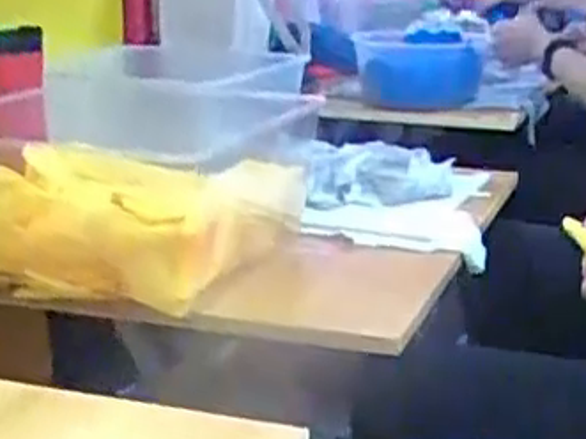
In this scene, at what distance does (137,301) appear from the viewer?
2.827ft

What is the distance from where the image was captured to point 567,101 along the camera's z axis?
5.184 feet

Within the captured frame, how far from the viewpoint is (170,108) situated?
46.19 inches

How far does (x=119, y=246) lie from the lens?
81.2 cm

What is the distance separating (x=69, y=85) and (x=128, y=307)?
39.4 cm

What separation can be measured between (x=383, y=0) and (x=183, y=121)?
2.937 feet

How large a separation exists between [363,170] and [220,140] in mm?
175

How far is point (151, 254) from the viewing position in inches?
31.85

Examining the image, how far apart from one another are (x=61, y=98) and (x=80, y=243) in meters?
0.402

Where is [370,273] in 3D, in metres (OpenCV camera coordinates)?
(0.080, 0.056, 1.046)

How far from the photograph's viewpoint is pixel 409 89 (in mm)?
1588

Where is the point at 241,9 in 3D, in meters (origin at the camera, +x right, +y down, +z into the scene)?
(-0.077, -0.317, 1.544)

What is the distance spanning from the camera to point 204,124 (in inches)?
46.86

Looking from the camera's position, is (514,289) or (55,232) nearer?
(55,232)

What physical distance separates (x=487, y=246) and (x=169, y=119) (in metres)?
0.405

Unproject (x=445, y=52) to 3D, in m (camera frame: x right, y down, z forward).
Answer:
(0.231, -0.254, 1.520)

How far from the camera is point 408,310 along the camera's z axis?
105.1cm

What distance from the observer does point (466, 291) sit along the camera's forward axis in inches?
41.49

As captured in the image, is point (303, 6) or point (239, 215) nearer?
point (239, 215)

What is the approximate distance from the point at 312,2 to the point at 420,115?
644mm

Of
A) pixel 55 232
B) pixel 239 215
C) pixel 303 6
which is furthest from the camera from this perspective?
pixel 303 6

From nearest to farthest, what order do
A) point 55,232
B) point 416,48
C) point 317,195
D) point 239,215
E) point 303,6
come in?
1. point 55,232
2. point 239,215
3. point 317,195
4. point 416,48
5. point 303,6

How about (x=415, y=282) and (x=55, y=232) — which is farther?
(x=415, y=282)
